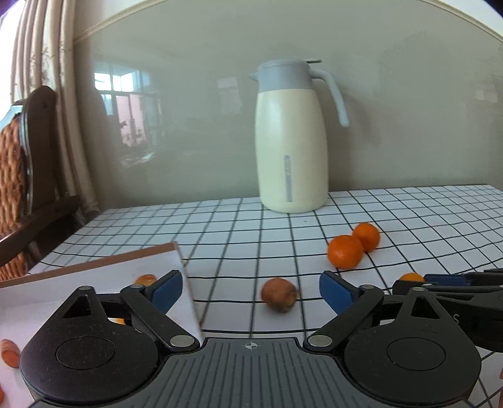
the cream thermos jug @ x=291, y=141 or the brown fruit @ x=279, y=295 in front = brown fruit
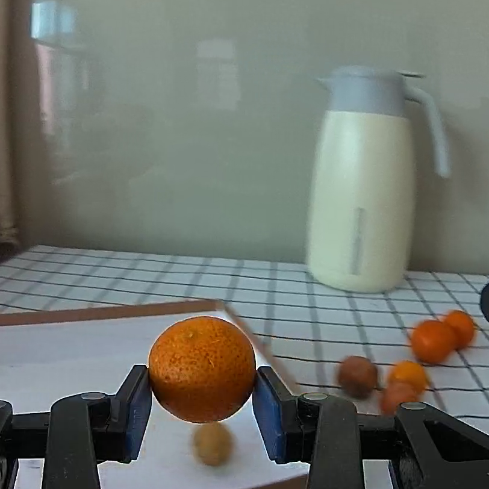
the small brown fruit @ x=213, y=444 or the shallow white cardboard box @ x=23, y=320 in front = small brown fruit
